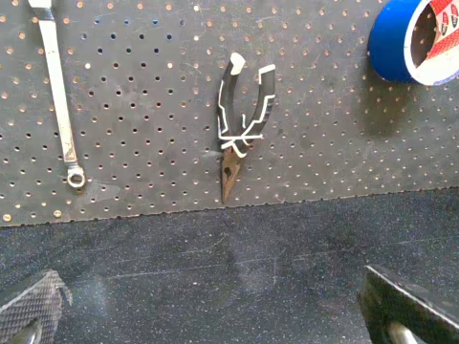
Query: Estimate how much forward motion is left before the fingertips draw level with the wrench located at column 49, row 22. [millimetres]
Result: 216
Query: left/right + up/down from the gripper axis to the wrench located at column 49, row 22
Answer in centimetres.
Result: 14.7 left, then 7.2 up
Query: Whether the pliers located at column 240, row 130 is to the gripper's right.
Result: yes
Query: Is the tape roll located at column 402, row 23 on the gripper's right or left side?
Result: right
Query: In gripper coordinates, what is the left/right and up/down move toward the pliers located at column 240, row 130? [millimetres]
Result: 24 right, then 38 down
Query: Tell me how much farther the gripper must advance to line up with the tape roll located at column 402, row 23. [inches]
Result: 10.7
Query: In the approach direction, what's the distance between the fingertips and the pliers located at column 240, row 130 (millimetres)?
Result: 262
